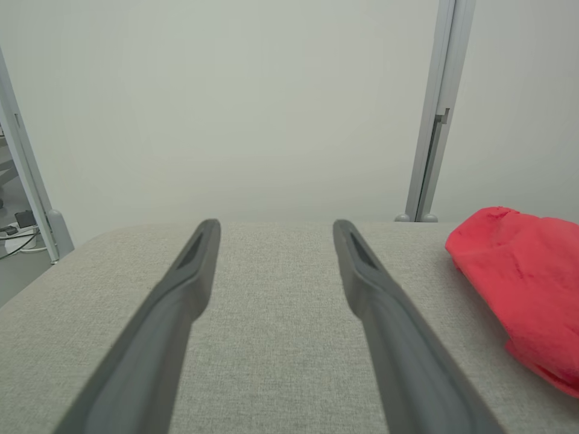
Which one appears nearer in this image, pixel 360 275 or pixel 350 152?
pixel 360 275

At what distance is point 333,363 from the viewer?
24.2 centimetres

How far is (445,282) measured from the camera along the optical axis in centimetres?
32.3

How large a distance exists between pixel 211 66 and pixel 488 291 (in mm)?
653

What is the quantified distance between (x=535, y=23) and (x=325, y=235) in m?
0.620

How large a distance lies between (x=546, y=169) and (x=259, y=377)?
829mm

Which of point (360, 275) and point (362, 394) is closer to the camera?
point (360, 275)

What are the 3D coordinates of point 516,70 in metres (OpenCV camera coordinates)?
(0.480, -0.310, 0.609)

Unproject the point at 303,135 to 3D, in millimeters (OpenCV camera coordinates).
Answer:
(31, -195, 699)

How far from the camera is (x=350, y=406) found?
0.696ft

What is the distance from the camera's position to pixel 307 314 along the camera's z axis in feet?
0.948

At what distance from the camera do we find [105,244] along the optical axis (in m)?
0.447

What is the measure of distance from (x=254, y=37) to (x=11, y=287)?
115.4cm

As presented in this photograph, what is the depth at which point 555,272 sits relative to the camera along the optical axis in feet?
0.770

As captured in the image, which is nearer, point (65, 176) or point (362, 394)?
point (362, 394)

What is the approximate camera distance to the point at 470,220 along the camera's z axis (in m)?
0.347

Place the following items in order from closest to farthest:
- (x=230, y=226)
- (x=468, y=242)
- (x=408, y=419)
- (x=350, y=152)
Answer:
(x=408, y=419) → (x=468, y=242) → (x=230, y=226) → (x=350, y=152)

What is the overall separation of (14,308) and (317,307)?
33.9cm

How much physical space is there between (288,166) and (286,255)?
396 millimetres

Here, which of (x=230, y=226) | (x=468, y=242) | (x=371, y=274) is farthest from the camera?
(x=230, y=226)

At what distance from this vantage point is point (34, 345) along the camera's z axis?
0.873 ft

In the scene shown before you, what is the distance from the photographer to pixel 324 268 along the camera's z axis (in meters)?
0.353

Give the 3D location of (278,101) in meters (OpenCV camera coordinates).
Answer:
(-0.027, -0.264, 0.666)
